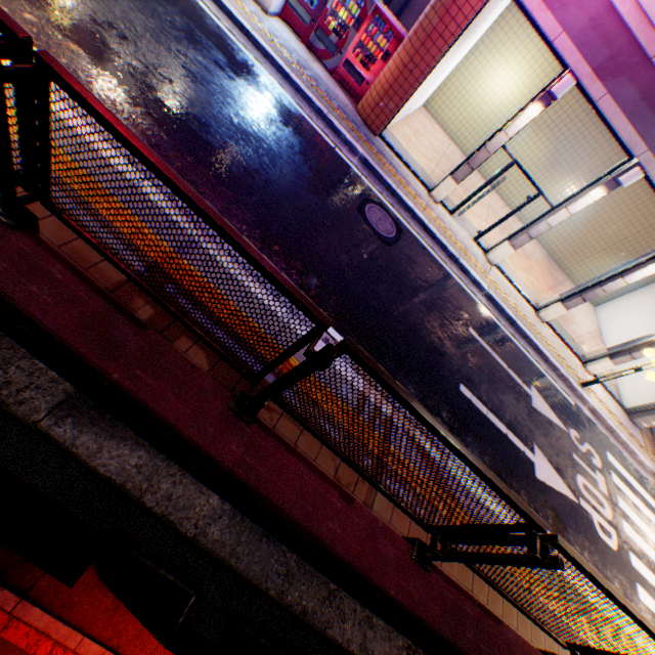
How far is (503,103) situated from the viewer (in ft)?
46.8

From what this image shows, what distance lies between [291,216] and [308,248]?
75cm

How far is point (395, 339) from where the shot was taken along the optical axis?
6629mm

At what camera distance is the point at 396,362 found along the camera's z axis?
20.7ft

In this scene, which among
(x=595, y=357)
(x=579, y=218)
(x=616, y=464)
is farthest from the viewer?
(x=579, y=218)

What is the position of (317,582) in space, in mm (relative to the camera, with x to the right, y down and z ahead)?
(-98, 2584, 3314)

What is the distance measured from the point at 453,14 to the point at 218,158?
707 cm

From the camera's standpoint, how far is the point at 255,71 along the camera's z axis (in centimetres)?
812

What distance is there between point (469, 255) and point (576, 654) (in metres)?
9.26

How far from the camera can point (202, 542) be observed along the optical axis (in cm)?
292

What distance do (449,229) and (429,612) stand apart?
390 inches

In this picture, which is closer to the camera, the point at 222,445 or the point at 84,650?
the point at 222,445

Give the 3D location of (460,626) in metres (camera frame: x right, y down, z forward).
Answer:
(1.27, 2.88, 3.15)

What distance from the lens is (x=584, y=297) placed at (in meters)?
10.7

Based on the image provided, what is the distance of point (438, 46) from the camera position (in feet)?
27.5

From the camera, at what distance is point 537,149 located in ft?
48.4

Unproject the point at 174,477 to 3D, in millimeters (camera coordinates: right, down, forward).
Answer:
(-1401, 1373, 2998)

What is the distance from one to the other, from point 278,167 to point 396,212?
3806 mm

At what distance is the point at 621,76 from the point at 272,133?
8094mm

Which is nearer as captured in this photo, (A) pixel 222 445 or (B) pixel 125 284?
(A) pixel 222 445

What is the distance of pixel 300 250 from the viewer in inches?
241

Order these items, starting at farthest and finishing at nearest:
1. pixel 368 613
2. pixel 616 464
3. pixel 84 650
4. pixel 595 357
pixel 595 357
pixel 616 464
pixel 84 650
pixel 368 613

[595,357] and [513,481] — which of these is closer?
[513,481]
